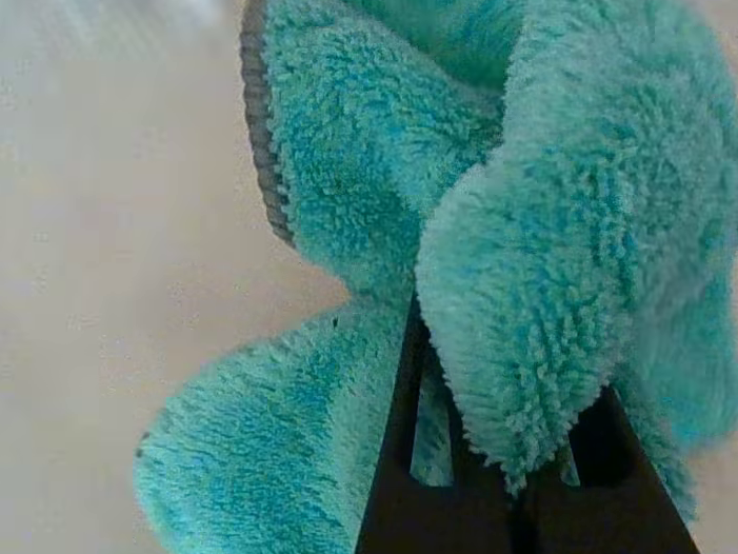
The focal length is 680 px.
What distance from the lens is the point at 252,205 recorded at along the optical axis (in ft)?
0.895

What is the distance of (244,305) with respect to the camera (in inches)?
9.69

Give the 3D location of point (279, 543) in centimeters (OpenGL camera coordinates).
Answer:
(-1.7, -5.2, -13.1)

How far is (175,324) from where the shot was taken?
0.242m

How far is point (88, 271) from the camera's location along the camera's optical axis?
256 mm

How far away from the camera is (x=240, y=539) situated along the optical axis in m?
0.133

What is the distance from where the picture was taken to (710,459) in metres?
0.207

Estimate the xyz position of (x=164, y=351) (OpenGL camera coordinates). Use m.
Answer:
(-0.068, -0.025, -0.236)

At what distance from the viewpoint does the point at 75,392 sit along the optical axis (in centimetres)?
22.8

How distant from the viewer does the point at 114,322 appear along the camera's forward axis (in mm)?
243

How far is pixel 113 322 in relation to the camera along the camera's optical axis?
0.243 metres

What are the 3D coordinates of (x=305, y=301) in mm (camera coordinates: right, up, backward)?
(-22, -9, -247)
